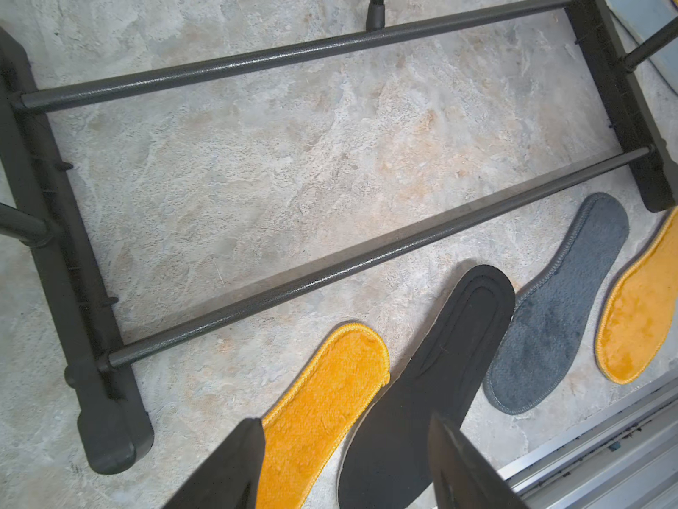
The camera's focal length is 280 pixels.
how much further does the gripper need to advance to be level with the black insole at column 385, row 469 7.5 centimetres.
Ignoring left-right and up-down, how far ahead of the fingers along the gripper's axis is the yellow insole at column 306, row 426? 8.4 centimetres.
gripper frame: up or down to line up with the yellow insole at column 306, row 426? Down.
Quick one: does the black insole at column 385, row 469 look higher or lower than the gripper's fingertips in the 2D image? Lower.
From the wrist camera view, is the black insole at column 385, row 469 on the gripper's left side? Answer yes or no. No.
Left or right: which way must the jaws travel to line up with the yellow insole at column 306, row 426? Left.
